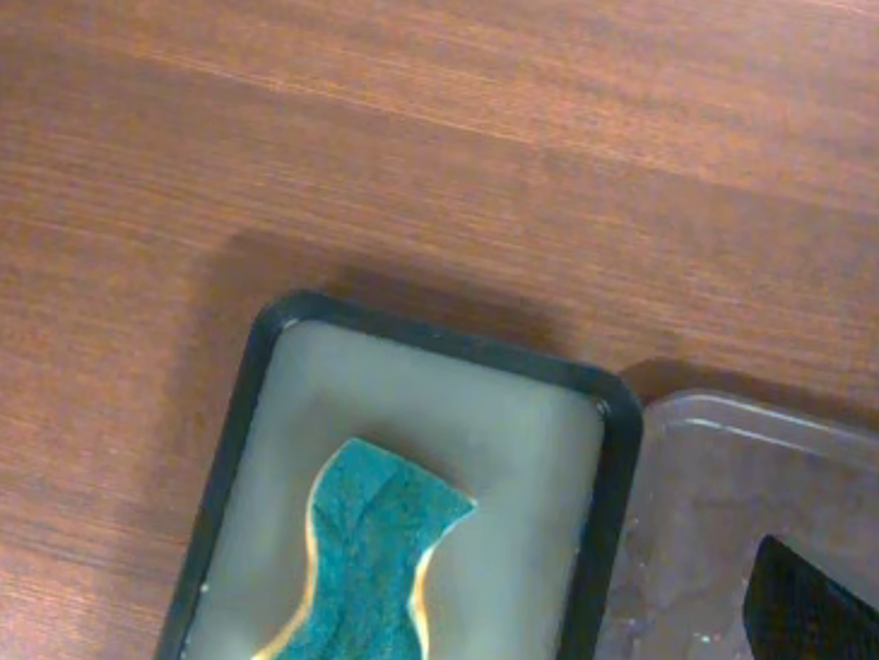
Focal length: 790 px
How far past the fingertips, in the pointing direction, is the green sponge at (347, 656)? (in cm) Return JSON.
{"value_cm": 17.3}
